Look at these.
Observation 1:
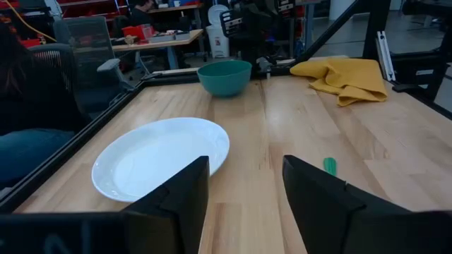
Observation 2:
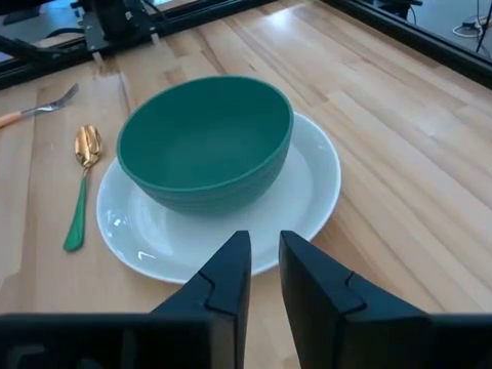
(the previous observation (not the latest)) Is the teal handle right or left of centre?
right
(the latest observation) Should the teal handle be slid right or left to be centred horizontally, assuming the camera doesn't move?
right
